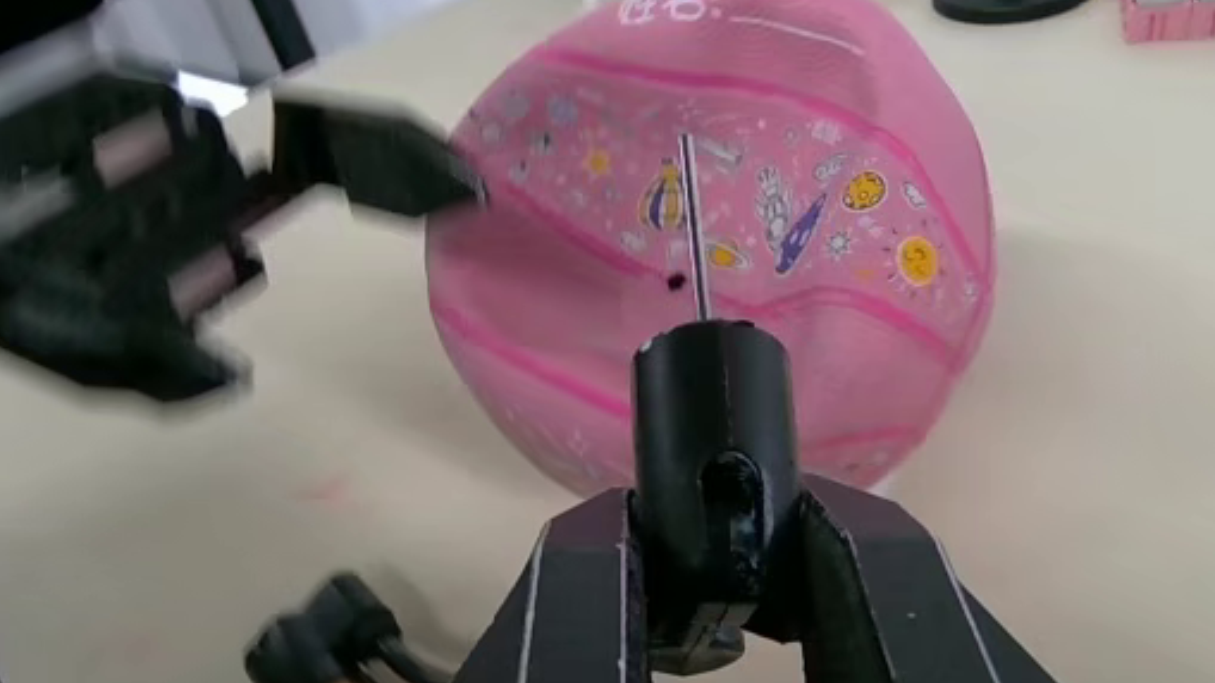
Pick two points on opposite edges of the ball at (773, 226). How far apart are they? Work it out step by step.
True size: about 17.0 cm
Edges: (429, 236), (992, 221)
Size in pixels = sqrt((992 - 429)^2 + (236 - 221)^2) = 563 px
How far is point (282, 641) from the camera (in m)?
0.28
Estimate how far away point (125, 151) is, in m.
0.23
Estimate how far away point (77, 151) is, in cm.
22.4
